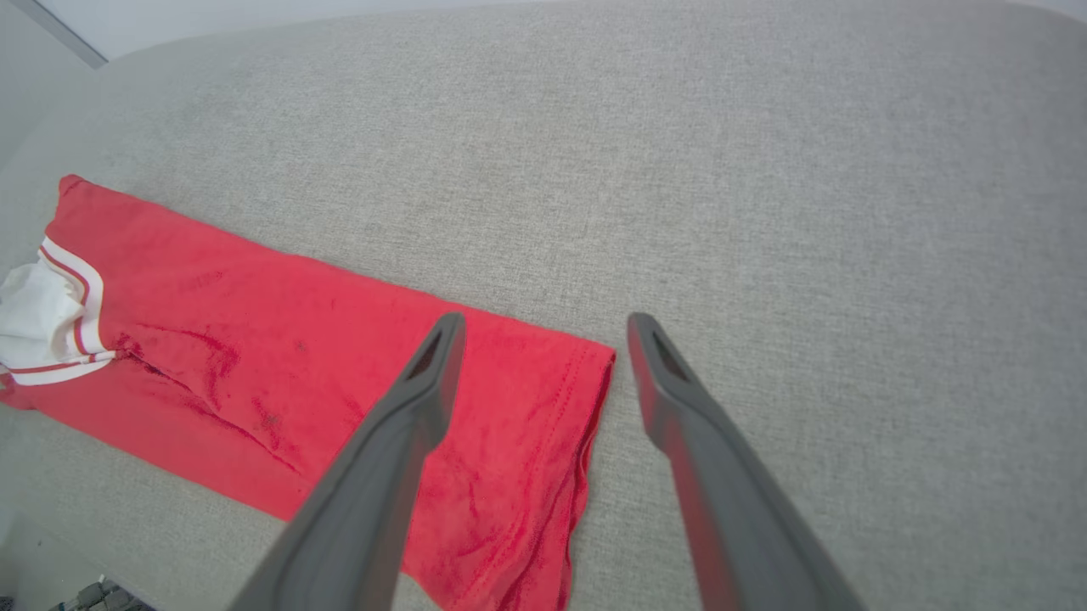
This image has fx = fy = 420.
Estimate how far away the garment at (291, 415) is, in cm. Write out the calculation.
Physical size ~ 13.7 cm
Endpoints: (262, 509), (339, 269)
Size in the image = sqrt((339 - 262)**2 + (509 - 269)**2) = 252 px
Depth = focal length * physical size / size in the image = 420 * 13.7 / 252 = 22.8 cm
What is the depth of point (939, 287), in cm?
19.2
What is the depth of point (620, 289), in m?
0.219
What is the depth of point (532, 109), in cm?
28.6
